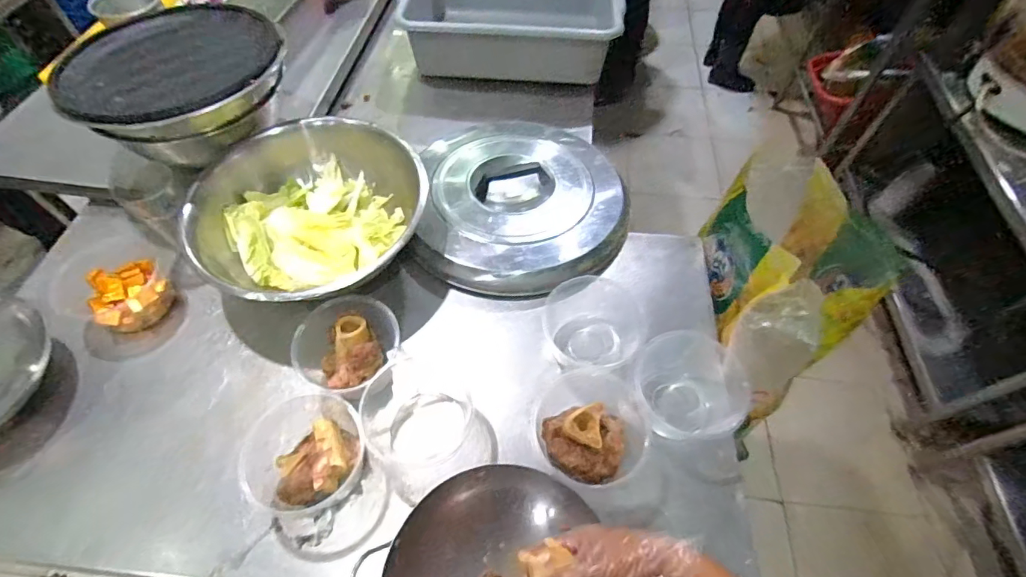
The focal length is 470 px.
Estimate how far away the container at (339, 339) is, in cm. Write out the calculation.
Opposite edges: (380, 301), (309, 382)
Real size ≈ 15.9 cm
Apparent size = √((380 − 309)² + (382 − 301)²) = 108 px
Depth = focal length × real size ÷ apparent size = 470 × 15.9 ÷ 108 = 69.2 cm
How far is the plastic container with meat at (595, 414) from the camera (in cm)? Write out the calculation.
Opposite edges: (593, 367), (593, 488)
Real size ≈ 16.5 cm
Apparent size = 488 − 367 = 121 px
Depth = focal length × real size ÷ apparent size = 470 × 16.5 ÷ 121 = 64.1 cm
